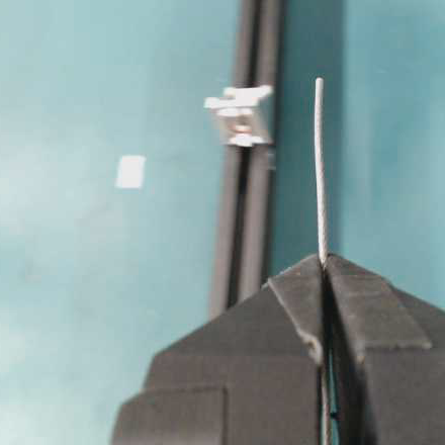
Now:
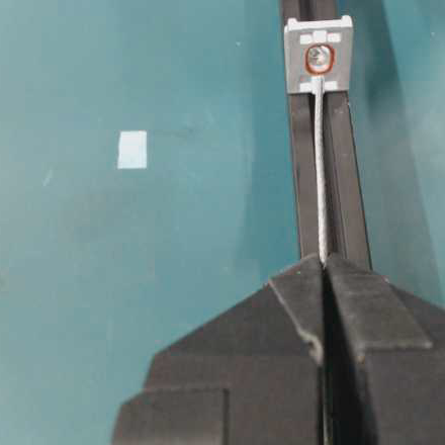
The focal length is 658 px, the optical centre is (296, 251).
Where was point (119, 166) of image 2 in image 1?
[119, 185]
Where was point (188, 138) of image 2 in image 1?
[172, 163]
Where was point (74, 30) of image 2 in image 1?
[99, 69]
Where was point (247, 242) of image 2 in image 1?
[203, 250]
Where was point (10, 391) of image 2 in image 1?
[34, 351]
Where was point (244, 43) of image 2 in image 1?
[225, 81]
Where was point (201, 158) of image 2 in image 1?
[180, 180]
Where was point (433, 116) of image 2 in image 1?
[366, 148]
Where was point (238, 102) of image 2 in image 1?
[213, 133]
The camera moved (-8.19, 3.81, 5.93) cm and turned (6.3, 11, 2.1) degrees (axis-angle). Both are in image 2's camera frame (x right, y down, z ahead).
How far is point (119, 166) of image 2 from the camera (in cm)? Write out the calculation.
In image 1: (119, 185)
Lens distortion: small
With the camera's turn undone = (119, 185) rotated by (-6.3, -11, -2.1) degrees = (-26, 265)
Disparity in x = -26 − 119 = -145 px
Pixels from centre = -26 − 296 = -322 px
Depth = (focal length × move right − pixels from centre × move ahead) / disparity = (658 × (-8.19) − (-322) × 5.93) / (-145) = (-5389.02 − (-1909.46)) / (-145) = -3479.56 / (-145) = 24.0 cm
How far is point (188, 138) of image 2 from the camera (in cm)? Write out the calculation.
In image 1: (172, 163)
Lens distortion: small
With the camera's turn undone = (172, 163) rotated by (-6.3, -11, -2.1) degrees = (34, 240)
Disparity in x = 34 − 188 = -154 px
Pixels from centre = 34 − 296 = -262 px
Depth = (focal length × move right − pixels from centre × move ahead) / disparity = (658 × (-8.19) − (-262) × 5.93) / (-154) = (-5389.02 − (-1553.66)) / (-154) = -3835.36 / (-154) = 24.9 cm
